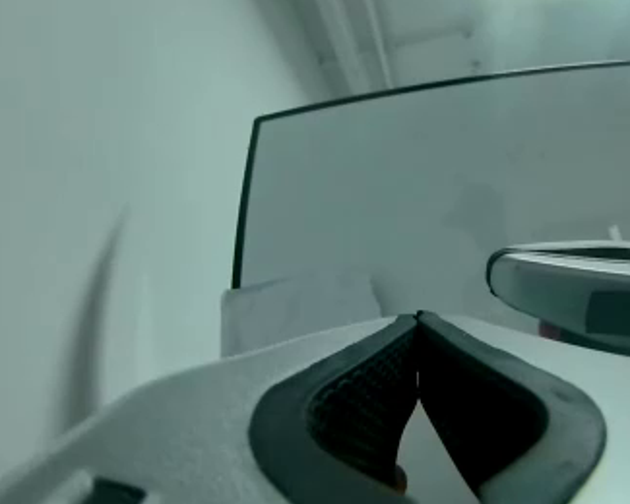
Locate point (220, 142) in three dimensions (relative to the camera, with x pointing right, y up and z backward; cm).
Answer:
(-39.0, 41.0, -112.7)

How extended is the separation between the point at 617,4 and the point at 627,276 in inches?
149.61

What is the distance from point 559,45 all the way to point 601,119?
3.011m

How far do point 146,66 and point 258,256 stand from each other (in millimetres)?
698

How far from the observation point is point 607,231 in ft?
1.160

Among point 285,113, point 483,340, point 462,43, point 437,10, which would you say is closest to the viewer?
point 483,340

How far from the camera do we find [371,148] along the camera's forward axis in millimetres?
577

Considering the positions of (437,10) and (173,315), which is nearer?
(173,315)

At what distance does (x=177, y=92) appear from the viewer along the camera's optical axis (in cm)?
89.8

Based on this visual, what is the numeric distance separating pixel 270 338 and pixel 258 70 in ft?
4.726

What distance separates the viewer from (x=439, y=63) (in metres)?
2.383

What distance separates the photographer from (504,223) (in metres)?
0.435

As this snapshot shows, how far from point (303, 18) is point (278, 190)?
2.314 meters

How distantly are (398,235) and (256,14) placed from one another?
1670 mm

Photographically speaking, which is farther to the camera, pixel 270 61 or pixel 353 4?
pixel 353 4

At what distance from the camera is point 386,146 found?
0.566 m

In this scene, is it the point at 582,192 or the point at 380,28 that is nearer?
the point at 582,192

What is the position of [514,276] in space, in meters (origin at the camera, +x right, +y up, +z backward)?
(0.090, -0.016, -0.118)

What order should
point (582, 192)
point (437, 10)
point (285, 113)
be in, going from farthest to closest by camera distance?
point (437, 10) > point (285, 113) > point (582, 192)

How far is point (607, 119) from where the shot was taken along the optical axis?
38.4 cm

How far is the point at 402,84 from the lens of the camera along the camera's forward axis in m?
2.721

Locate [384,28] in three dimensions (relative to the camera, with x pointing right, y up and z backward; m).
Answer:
(0.532, 2.009, -2.093)

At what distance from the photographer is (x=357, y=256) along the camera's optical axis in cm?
52.0
